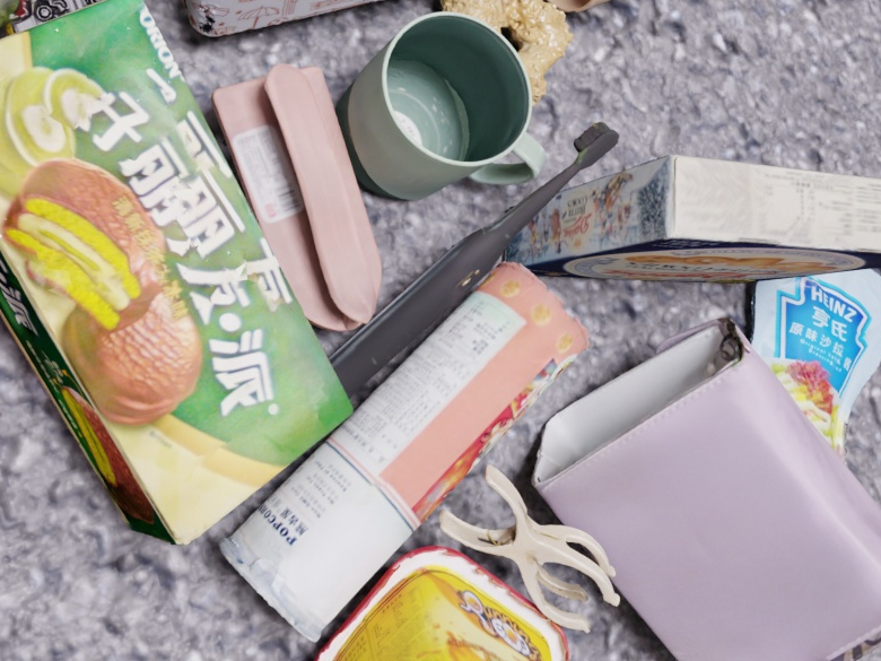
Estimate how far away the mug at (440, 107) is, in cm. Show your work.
Edge pixels: (337, 103), (533, 103)
Actual span across the line of sight ≈ 11.0 cm
Span in pixels = 533 − 337 = 196 px
Focal length ≈ 1040 px
Depth = focal length × actual span / span in pixels = 1040 × 11.0 / 196 = 58.4 cm
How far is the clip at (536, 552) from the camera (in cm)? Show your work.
Edge pixels: (444, 509), (590, 630)
Actual span across the line of sight ≈ 10.0 cm
Span in pixels = √((590 − 444)² + (630 − 509)²) = 190 px
Depth = focal length × actual span / span in pixels = 1040 × 10.0 / 190 = 54.7 cm
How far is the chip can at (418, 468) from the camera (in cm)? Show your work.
Edge pixels: (263, 598), (559, 301)
Actual span across the line of sight ≈ 22.5 cm
Span in pixels = √((559 − 263)² + (598 − 301)²) = 419 px
Depth = focal length × actual span / span in pixels = 1040 × 22.5 / 419 = 55.8 cm
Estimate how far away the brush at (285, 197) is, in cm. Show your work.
Edge pixels: (263, 76), (347, 330)
Actual span across the line of sight ≈ 14.6 cm
Span in pixels = √((347 − 263)² + (330 − 76)²) = 268 px
Depth = focal length × actual span / span in pixels = 1040 × 14.6 / 268 = 56.7 cm
